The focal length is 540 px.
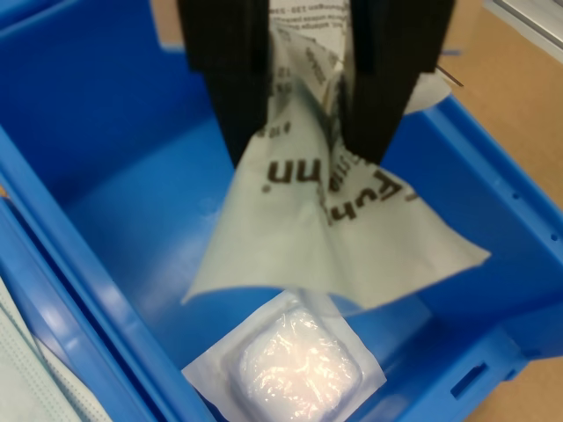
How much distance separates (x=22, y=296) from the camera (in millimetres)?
271

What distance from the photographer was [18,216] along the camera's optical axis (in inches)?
6.89

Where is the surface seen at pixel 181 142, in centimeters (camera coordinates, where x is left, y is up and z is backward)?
(6.2, 4.1, -33.1)

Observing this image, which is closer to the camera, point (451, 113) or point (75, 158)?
point (451, 113)

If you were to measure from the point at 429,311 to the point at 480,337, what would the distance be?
0.202ft

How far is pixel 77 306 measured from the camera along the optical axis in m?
0.165

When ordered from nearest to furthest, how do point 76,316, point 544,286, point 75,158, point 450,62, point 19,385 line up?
point 76,316 < point 544,286 < point 19,385 < point 75,158 < point 450,62

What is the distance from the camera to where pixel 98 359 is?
0.161 metres

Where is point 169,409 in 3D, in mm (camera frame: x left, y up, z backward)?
(33, -58, -158)

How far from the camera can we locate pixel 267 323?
27.8 centimetres

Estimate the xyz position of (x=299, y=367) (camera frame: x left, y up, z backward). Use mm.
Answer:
(-7, -75, -259)

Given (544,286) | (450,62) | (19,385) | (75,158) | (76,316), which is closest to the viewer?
(76,316)

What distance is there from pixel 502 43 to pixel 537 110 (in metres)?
0.065

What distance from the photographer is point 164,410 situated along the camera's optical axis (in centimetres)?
15.7

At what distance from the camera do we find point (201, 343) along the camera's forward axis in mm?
285

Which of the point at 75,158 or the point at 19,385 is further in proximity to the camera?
the point at 75,158

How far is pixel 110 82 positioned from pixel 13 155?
95 mm

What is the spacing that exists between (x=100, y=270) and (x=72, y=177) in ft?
0.478

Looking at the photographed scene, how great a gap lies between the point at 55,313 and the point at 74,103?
12.8cm

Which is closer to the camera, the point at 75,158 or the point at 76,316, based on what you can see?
the point at 76,316

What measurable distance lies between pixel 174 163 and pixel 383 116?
0.236 m

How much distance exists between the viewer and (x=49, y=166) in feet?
0.919

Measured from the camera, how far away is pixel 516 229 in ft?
0.677
